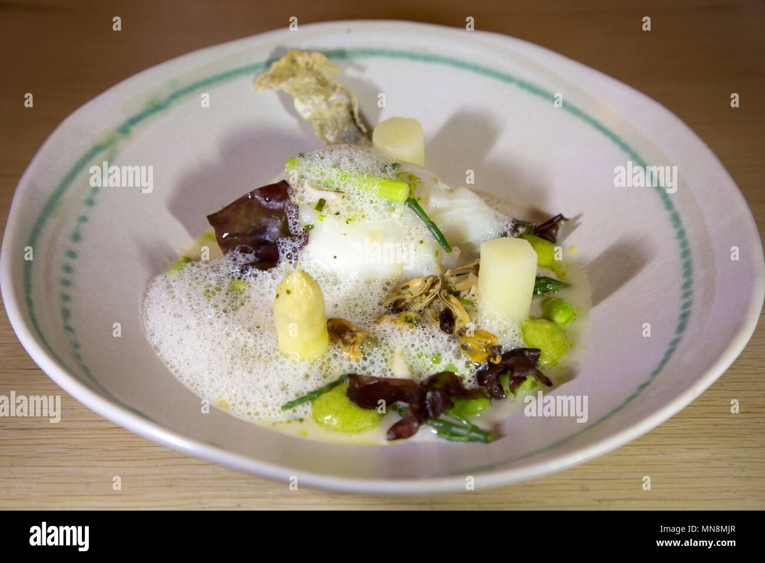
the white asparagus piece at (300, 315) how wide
Best guess: 1.6 centimetres.
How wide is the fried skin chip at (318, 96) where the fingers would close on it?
Roughly 2.4 centimetres.
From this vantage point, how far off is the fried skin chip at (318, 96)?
Estimated at 40.7 centimetres.
